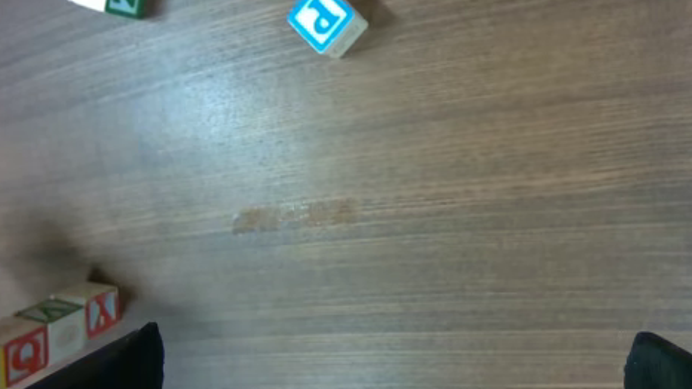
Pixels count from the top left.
### In a horizontally mirrored copy of this shot, the wooden letter cube located at 94,296 sits on which side of the blue-framed cube located at 328,23, left or right?
right

### To tap the wooden letter cube located at 94,296 on the edge nearest to the gripper, which edge should the gripper aim for, left or right as seen by the camera?
right

